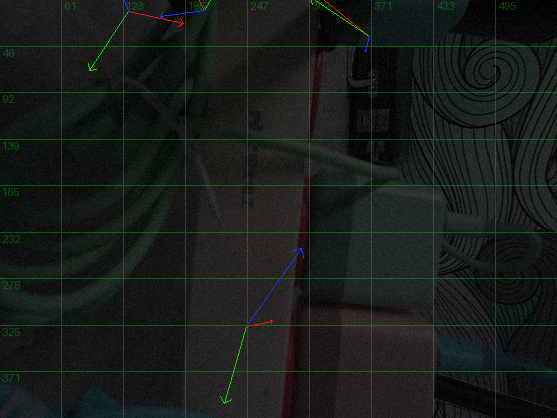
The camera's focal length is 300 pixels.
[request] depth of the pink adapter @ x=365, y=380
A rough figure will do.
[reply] 9 centimeters
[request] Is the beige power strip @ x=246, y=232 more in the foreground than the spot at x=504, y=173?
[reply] yes
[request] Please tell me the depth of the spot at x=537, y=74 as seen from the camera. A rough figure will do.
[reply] 49 centimeters
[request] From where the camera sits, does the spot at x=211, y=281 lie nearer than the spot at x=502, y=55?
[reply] yes
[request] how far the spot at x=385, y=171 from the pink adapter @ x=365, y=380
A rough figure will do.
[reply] 6 centimeters
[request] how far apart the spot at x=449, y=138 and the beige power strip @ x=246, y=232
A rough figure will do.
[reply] 59 centimeters
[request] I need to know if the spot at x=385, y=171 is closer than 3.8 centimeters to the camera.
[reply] no
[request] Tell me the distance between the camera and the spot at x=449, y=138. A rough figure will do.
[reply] 55 centimeters
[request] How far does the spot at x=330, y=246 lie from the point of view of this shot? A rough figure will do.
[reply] 9 centimeters
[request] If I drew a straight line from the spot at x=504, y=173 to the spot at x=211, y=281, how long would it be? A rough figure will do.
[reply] 61 centimeters
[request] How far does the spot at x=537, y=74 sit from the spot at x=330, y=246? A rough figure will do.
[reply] 61 centimeters
